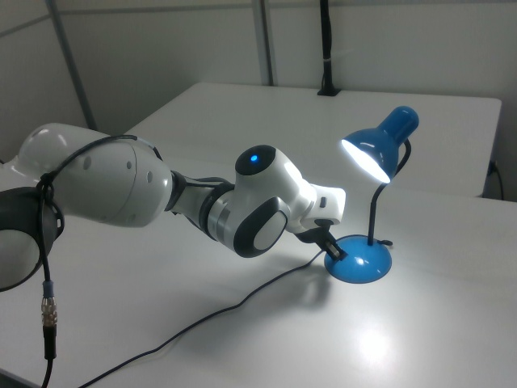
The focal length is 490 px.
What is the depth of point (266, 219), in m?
0.76
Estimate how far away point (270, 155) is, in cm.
76.5
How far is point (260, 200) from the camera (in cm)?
76.8
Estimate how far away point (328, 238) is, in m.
0.92
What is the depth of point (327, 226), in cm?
90.6
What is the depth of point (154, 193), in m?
0.61
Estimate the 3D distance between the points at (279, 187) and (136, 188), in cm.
25.8
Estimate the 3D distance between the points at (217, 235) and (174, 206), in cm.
8.4
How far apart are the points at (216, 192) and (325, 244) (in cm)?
24.3
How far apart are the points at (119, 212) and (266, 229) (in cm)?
25.3
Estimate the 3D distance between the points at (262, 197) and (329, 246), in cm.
22.3
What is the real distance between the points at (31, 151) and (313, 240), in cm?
52.5
